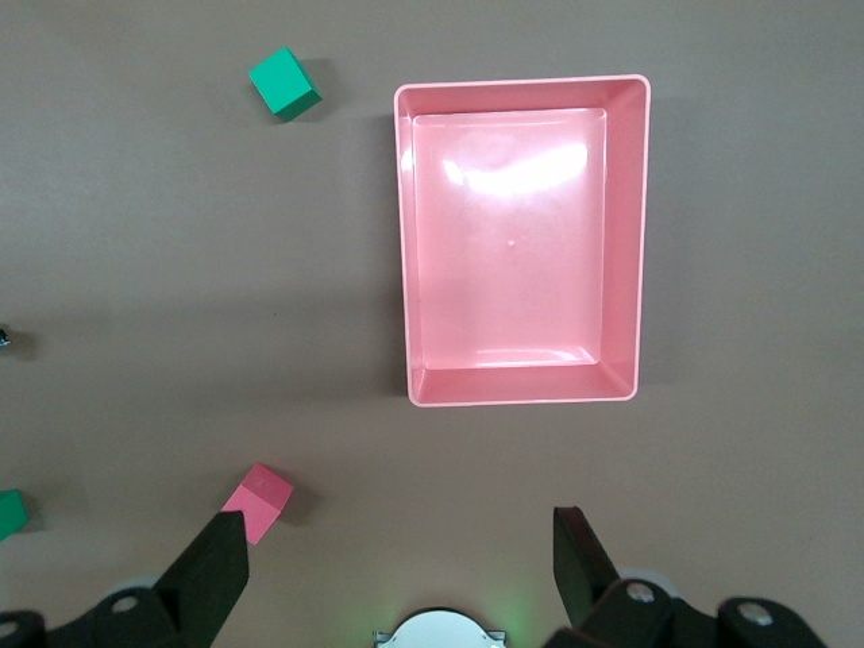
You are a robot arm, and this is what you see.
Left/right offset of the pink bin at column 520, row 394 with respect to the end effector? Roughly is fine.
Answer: 0.11 m right
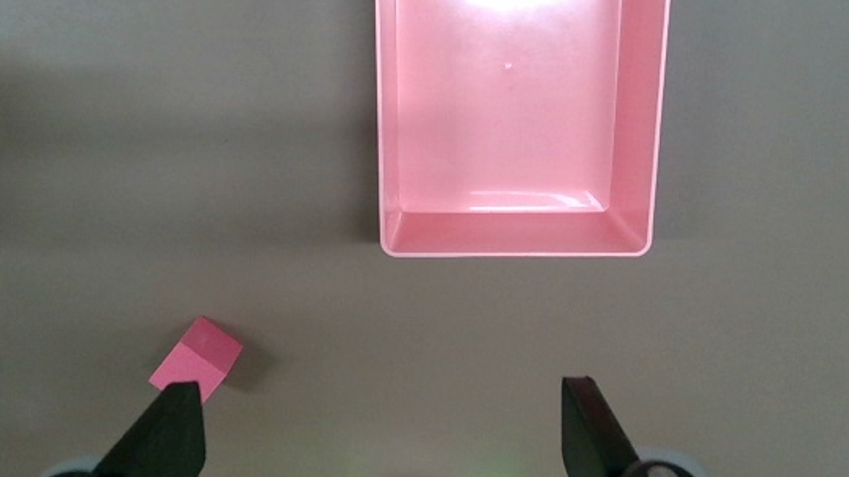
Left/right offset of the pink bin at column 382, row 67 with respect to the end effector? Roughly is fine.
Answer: 0.02 m left
